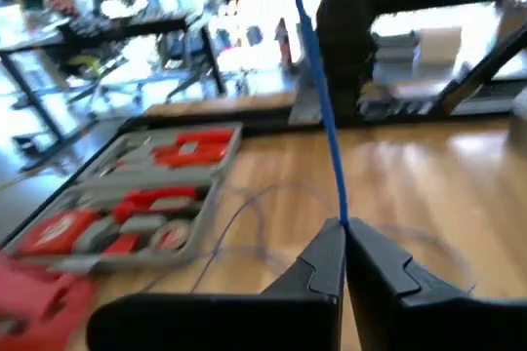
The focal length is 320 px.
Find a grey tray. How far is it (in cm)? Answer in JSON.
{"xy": [150, 175], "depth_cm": 42.0}
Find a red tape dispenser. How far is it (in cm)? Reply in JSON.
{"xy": [40, 297], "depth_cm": 25.1}
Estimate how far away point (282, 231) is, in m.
0.340
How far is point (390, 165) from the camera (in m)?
0.412
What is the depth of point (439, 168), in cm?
39.6
